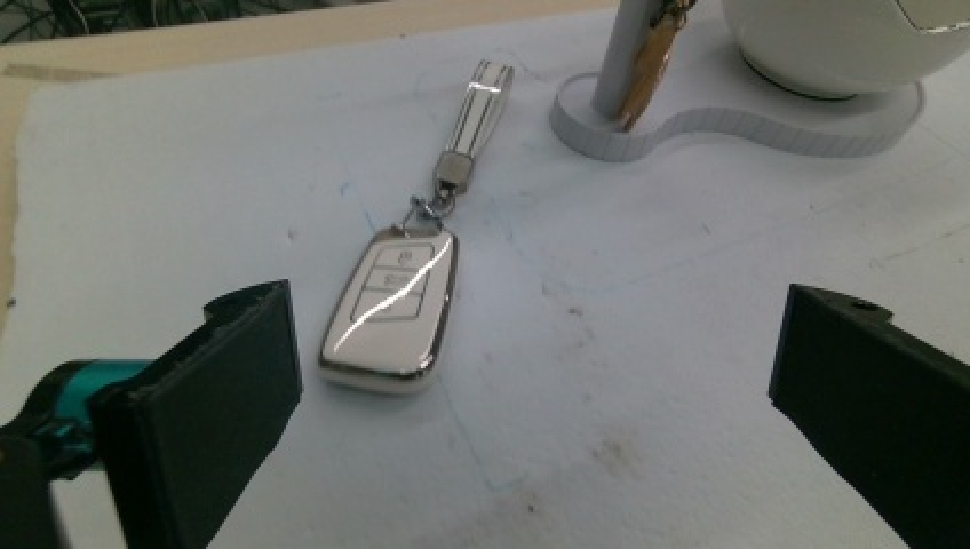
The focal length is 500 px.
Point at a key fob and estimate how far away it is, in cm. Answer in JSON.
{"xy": [383, 341], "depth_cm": 16.7}
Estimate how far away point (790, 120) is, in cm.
27.0
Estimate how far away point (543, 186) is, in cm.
24.0
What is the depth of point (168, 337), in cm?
17.7
